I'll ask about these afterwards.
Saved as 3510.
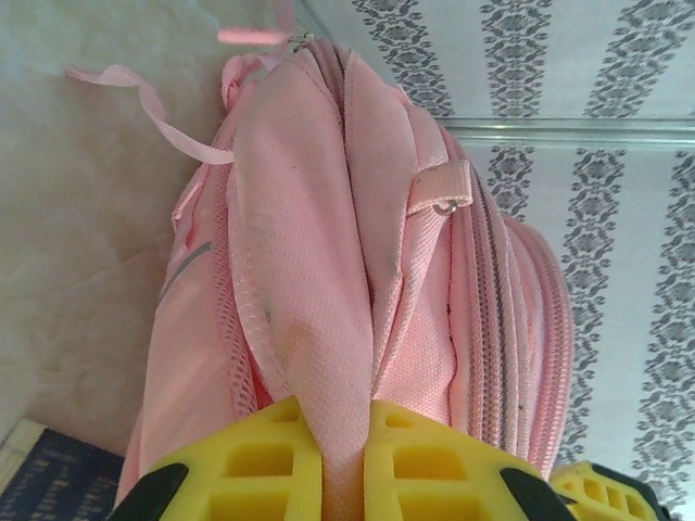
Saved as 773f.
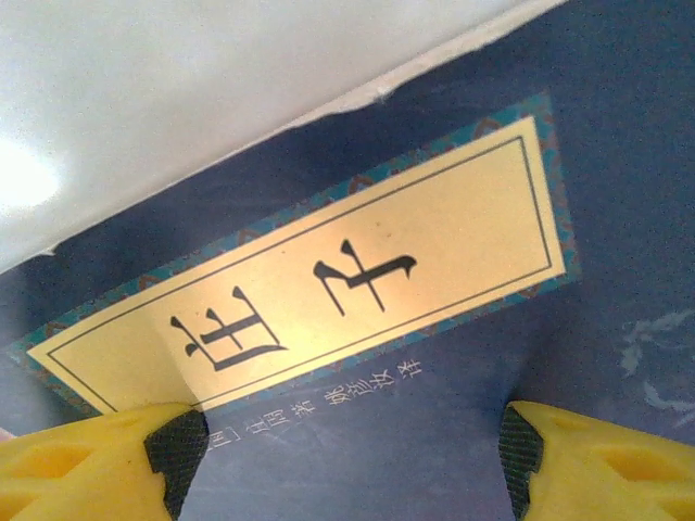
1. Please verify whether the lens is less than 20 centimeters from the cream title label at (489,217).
yes
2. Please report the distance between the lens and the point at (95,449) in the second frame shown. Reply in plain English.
About 6.8 centimeters.
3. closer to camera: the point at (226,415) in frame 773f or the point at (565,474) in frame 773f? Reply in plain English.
The point at (565,474) in frame 773f.
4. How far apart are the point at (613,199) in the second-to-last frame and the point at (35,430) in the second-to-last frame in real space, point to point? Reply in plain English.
Somewhere around 77.4 centimeters.
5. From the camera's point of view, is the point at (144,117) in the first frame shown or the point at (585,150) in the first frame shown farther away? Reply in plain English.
The point at (585,150) in the first frame shown is more distant.
